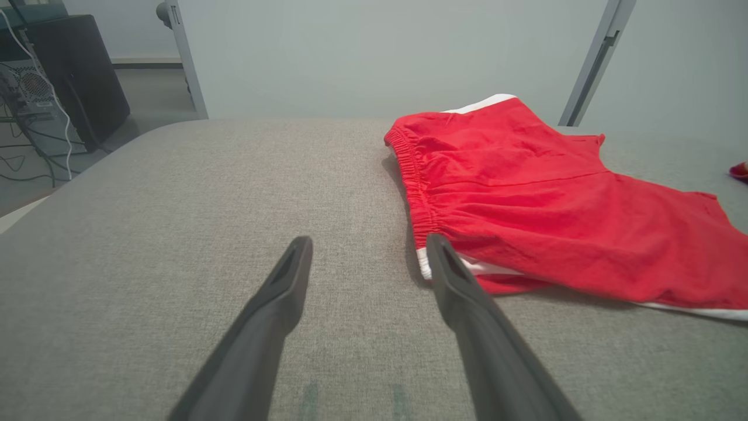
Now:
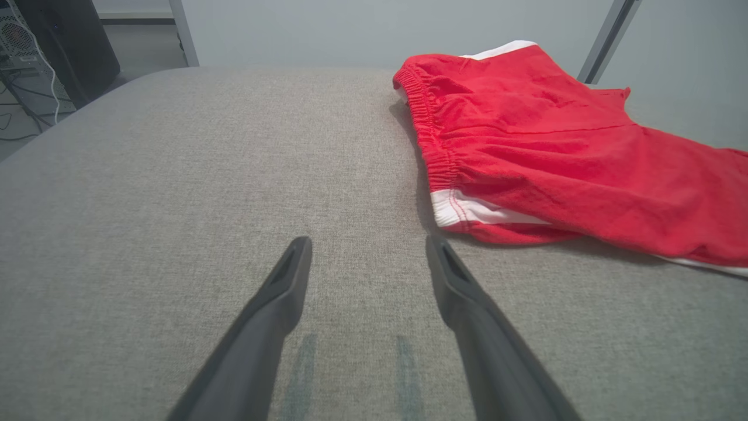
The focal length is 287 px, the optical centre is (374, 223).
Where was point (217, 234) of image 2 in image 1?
[226, 290]
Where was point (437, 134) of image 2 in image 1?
[424, 189]
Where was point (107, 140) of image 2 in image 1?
[125, 197]
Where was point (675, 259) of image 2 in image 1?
[645, 304]
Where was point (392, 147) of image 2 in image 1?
[384, 200]
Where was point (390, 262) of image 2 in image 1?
[381, 314]
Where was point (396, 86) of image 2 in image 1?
[387, 144]
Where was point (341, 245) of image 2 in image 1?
[338, 298]
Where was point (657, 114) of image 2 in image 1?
[631, 157]
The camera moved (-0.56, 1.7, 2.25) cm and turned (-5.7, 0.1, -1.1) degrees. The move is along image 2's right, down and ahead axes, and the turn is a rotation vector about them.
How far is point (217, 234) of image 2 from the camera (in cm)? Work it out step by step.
Match in image 1: (226, 290)
Lens distortion: small
Without the rotation = (226, 290) rotated by (5.7, -0.1, 1.1) degrees = (227, 258)
Parallax in y = 258 − 234 = 24 px
Pixels from centre = 258 − 223 = 35 px
Depth = (focal length × move down − pixels from centre × move ahead) / parallax = (287 × 1.7 − 35 × 2.25) / 24 = (487.9 − 78.75) / 24 = 409.15 / 24 = 17.0 cm
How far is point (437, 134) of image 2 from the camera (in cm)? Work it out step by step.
Match in image 1: (424, 189)
Lens distortion: small
Without the rotation = (424, 189) rotated by (5.7, -0.1, 1.1) degrees = (425, 161)
Parallax in y = 161 − 134 = 27 px
Pixels from centre = 161 − 223 = -62 px
Depth = (focal length × move down − pixels from centre × move ahead) / parallax = (287 × 1.7 − (-62) × 2.25) / 27 = (487.9 − (-139.5)) / 27 = 627.4 / 27 = 23.2 cm
